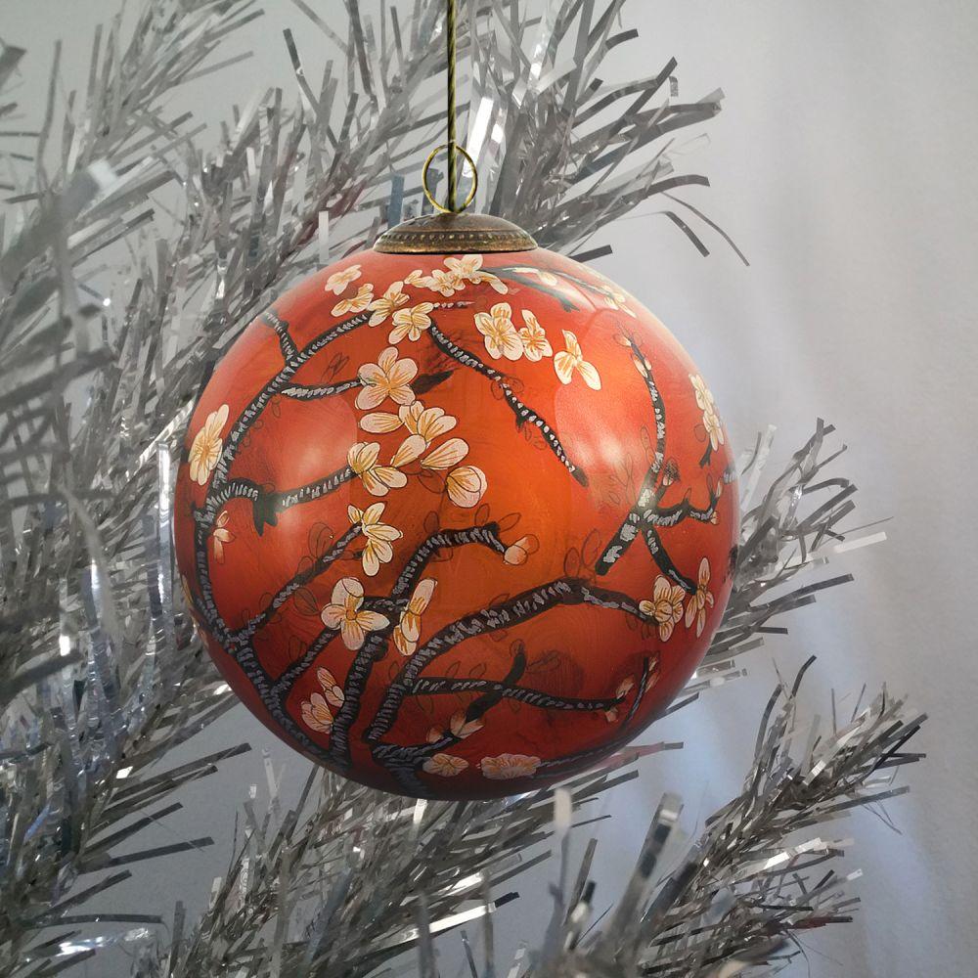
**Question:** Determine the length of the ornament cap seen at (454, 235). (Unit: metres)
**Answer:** 0.022 meters

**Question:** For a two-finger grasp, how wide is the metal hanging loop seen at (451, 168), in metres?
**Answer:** 0.008 meters

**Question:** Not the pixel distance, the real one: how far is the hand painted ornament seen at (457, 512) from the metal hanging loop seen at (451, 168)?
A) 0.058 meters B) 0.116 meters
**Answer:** A

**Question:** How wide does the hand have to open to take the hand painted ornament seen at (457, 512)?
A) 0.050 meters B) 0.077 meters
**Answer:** B

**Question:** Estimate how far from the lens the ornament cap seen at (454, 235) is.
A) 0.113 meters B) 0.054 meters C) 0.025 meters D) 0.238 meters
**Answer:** D

